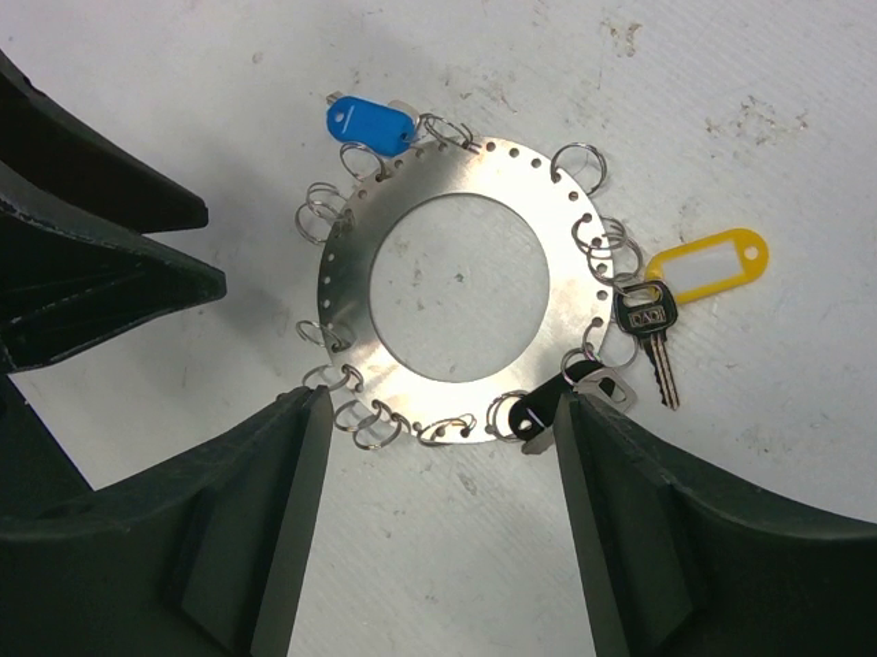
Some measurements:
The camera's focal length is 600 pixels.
Which half, bottom or top, does the black-headed key at pixel [644, 301] occupy after the frame is given a three-quarter turn clockwise?
[A] top
[B] bottom

A

If the camera image were flipped horizontally, on which side of the black-headed key at pixel [644, 301] would the blue-tagged key at pixel [370, 123] appear, left or right?
[A] right
[B] left

A

